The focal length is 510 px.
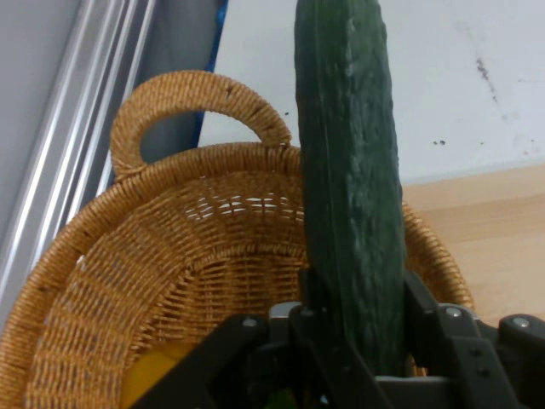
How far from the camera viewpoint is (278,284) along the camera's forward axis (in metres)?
0.335

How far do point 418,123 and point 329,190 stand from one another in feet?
0.783

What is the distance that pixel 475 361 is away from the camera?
0.345ft

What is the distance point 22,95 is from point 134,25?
16.0 cm

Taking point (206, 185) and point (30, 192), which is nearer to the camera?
point (206, 185)

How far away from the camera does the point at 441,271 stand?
0.797ft

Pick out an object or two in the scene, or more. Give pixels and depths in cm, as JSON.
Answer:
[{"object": "cucumber", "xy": [350, 188], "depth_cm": 15.1}, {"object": "basket", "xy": [196, 95], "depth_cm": 27.3}]

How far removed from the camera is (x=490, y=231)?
318 mm

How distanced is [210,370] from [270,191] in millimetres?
213

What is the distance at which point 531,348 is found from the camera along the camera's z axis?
13.0 centimetres

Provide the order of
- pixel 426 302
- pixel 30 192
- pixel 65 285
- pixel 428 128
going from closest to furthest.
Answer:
1. pixel 426 302
2. pixel 65 285
3. pixel 428 128
4. pixel 30 192

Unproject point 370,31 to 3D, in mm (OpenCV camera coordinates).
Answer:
(30, -52, 157)

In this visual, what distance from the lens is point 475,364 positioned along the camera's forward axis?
0.104 m

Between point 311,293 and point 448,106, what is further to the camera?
point 448,106

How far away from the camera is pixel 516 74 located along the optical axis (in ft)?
1.193

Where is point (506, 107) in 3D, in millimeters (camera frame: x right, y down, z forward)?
(160, -66, 357)

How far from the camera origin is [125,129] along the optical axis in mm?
290

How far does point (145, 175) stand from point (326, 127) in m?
0.181
